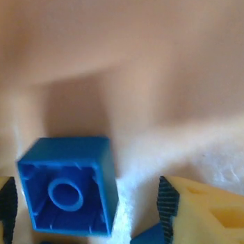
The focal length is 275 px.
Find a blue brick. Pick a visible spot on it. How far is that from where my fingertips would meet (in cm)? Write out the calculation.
Where the fingertips would meet: pixel (88, 190), depth ≈ 9.3 cm
Blue brick: pixel (67, 185), depth ≈ 10.7 cm
Forward = object depth − fingertip depth = 10.7 − 9.3 = 1.4 cm
Right of the fingertips ≈ -0.8 cm
Down from the fingertips ≈ 0.3 cm
Straight-line distance = √(forward² + right² + down²) = √(1.4² + (-0.8)² + 0.3²) = 1.6 cm
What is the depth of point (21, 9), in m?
0.100
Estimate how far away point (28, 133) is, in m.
0.120
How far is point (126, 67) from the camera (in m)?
0.105
